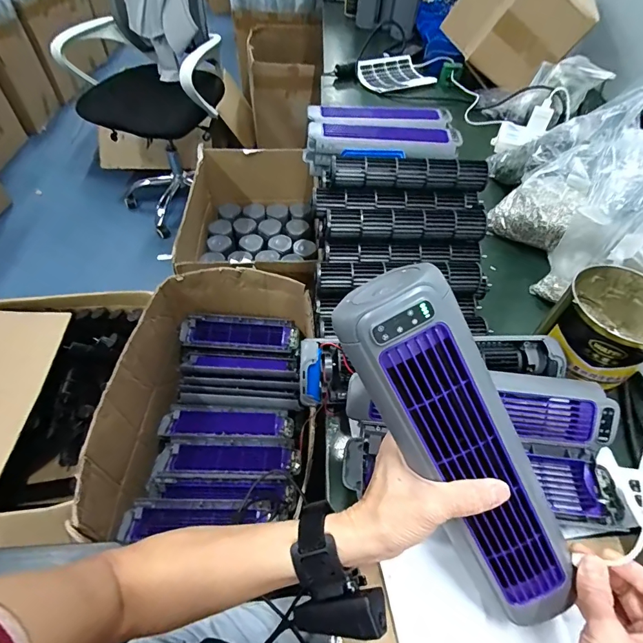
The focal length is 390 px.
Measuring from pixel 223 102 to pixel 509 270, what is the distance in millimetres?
1491

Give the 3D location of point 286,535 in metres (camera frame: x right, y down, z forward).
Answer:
(-0.027, 0.170, 0.307)

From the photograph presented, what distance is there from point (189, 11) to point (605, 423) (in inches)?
62.16

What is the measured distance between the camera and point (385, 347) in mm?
249

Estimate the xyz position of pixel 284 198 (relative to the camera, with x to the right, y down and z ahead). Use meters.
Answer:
(-0.123, -0.407, 1.278)

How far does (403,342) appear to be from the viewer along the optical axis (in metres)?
0.251

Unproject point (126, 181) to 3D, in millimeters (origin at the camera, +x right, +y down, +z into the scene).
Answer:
(-790, -568, 1560)

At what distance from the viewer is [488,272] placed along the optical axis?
2.048ft

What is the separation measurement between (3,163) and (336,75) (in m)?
1.361

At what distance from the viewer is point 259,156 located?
1176 mm

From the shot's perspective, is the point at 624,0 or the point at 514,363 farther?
the point at 624,0

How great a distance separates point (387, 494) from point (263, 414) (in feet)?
1.967

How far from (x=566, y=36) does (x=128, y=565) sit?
3.940ft

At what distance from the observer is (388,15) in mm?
1207

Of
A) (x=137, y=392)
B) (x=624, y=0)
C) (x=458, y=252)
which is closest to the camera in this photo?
(x=458, y=252)

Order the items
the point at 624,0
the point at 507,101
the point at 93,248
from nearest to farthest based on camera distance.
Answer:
the point at 507,101
the point at 624,0
the point at 93,248

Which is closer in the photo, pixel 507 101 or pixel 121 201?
pixel 507 101

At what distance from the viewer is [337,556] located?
11.34 inches

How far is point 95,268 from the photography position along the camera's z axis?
1532 millimetres

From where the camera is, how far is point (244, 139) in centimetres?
178.6

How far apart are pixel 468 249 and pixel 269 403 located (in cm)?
53.8

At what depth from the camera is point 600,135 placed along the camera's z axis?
25.47 inches

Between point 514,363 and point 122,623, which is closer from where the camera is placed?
point 122,623
